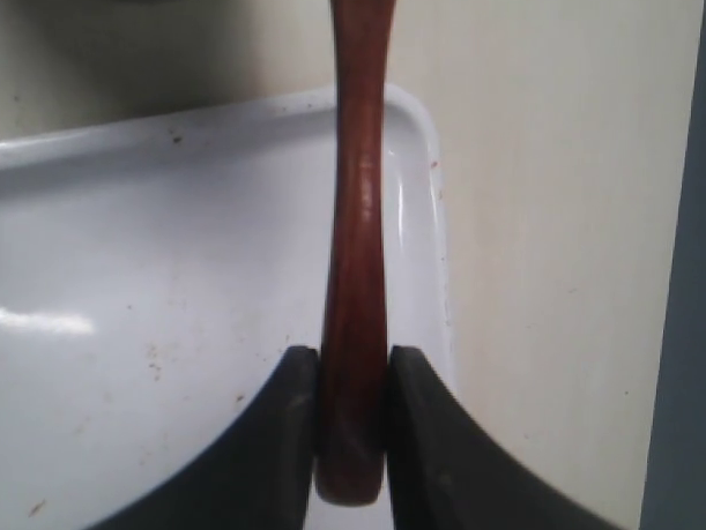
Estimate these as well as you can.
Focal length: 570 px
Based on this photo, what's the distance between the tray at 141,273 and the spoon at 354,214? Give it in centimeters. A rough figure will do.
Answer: Somewhere around 10 cm.
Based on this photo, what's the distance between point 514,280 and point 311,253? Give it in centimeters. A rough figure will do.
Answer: Somewhere around 12 cm.
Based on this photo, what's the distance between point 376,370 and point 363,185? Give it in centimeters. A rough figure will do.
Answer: Somewhere around 3 cm.
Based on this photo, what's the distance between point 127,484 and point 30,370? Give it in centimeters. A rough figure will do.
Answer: Somewhere around 5 cm.
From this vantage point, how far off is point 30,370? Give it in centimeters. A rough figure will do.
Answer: Point 30,370 sits about 17 cm away.
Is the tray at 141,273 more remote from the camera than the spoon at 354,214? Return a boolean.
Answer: true
